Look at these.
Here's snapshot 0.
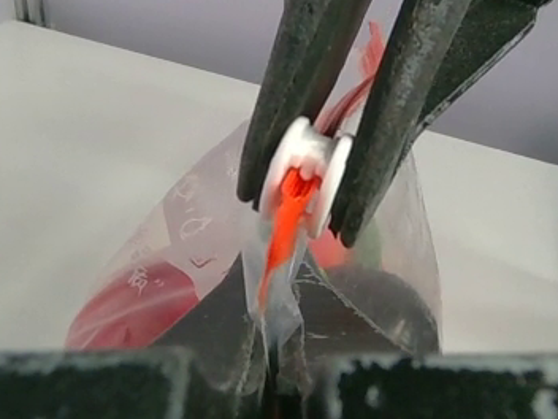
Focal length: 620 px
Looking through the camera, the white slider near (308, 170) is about 9.0 cm away.
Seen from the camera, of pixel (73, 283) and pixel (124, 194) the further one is pixel (124, 194).
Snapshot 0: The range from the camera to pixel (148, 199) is 51.0 cm.
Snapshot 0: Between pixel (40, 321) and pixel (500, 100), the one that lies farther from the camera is pixel (500, 100).
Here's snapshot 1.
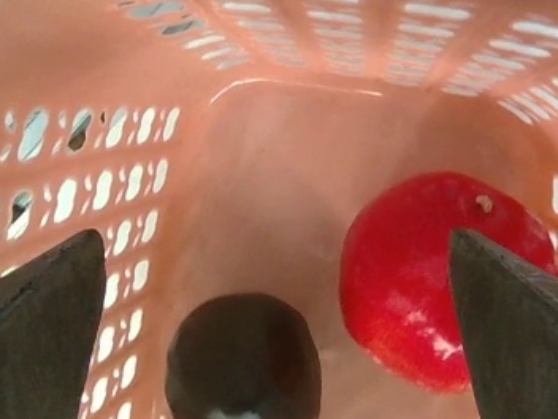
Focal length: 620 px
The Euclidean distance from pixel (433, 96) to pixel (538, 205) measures 6.0 cm.
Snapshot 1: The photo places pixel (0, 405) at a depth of 9.7 cm.
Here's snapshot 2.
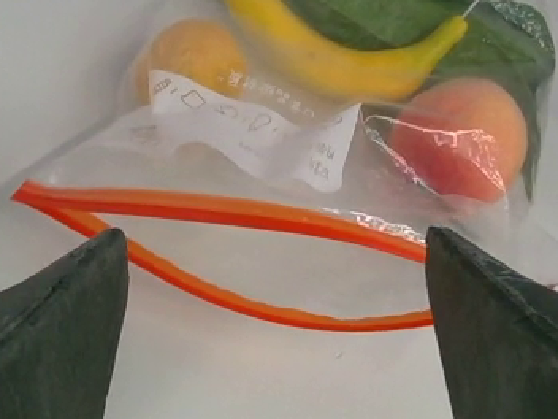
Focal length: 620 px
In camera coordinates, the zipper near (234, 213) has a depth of 23.0 cm.
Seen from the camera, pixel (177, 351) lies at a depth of 28.9 cm.
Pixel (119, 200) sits 25.4 cm from the camera.
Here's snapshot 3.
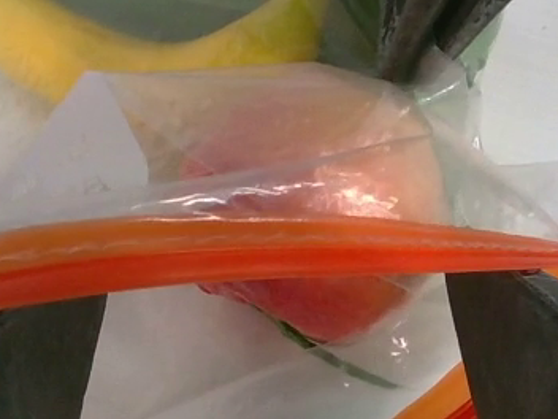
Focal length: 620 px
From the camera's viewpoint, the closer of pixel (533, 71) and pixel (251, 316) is pixel (251, 316).
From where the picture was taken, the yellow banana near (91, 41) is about 20.8 cm away.
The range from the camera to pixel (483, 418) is 12.7 cm.
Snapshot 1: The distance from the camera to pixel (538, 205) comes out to 24.2 cm.
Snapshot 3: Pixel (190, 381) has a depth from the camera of 18.0 cm.
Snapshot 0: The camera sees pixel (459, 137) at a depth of 71.1 cm.
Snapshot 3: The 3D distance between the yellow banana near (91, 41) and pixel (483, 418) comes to 16.6 cm.
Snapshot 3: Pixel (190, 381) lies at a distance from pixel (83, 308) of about 5.8 cm.
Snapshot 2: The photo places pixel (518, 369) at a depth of 9.3 cm.
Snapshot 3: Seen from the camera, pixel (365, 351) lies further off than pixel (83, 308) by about 4.6 cm.
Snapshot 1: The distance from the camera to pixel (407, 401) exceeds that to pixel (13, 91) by 13.4 cm.
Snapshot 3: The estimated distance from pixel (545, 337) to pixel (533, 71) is 15.7 cm.
